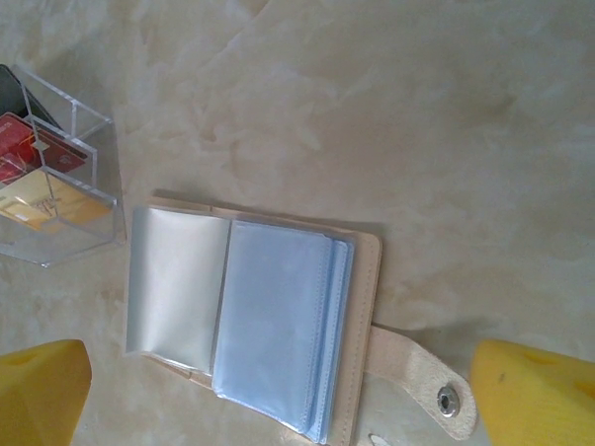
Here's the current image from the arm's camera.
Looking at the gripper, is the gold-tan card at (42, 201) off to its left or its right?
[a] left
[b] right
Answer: a
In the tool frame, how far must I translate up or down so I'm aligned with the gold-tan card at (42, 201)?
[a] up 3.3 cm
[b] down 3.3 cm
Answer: b
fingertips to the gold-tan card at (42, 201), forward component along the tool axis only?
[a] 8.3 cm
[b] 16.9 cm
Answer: b
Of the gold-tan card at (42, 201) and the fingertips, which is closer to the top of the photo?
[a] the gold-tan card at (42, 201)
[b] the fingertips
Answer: a
